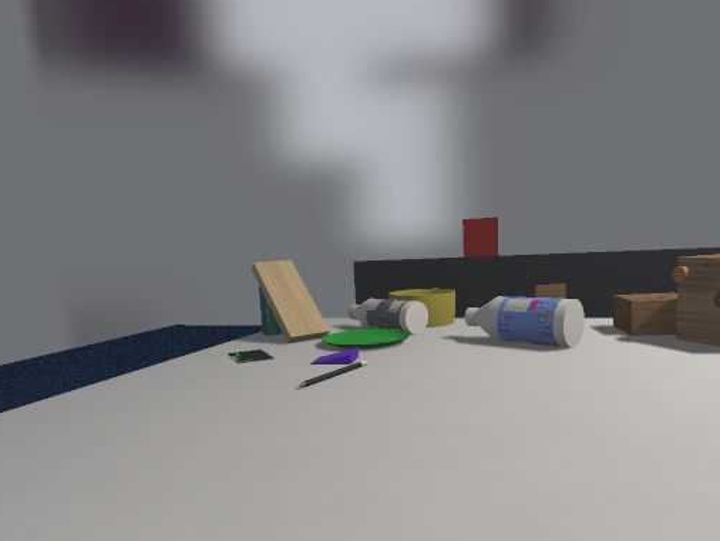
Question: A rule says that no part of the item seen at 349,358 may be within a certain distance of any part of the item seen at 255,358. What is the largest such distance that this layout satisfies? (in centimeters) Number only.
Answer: 6.6

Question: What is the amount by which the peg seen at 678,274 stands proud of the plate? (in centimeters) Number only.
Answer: 1.5

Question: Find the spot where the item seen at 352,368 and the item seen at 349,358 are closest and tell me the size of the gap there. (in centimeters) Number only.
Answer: 1.9

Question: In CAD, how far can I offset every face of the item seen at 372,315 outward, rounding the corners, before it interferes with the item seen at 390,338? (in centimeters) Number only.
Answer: 1.2

